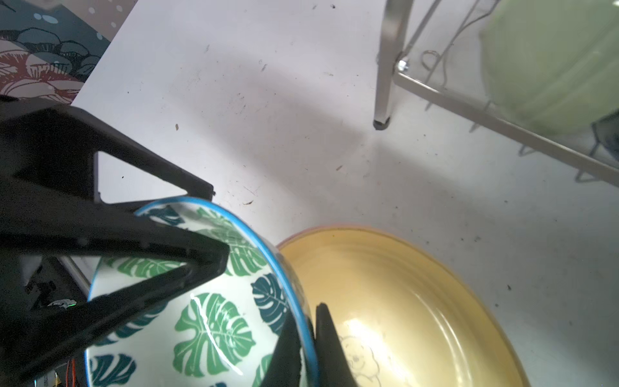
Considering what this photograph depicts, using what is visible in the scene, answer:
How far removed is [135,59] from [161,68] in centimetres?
5.8

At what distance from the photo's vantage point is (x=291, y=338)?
0.072 m

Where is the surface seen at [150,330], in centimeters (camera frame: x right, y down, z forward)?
(-8.6, 7.1, 11.8)

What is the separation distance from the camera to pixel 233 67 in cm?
28.9

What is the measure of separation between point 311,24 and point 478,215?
27.2 cm

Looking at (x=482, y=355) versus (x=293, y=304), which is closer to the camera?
(x=293, y=304)

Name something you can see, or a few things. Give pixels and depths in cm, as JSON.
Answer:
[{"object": "leaf-print bowl", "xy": [214, 332], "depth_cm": 12.8}]

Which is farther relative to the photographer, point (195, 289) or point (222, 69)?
point (222, 69)

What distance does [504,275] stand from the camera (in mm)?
182

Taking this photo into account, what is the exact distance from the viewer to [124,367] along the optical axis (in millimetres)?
109

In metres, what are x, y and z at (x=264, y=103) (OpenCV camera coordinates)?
(-0.054, -0.100, 0.267)

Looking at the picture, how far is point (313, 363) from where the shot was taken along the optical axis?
6.3cm

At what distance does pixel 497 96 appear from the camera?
122 millimetres

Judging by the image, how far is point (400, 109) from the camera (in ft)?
0.742

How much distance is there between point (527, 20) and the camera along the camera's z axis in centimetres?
9.4

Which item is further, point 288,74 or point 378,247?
point 288,74

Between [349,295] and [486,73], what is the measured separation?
0.164 metres

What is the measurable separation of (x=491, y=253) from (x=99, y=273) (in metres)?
0.271
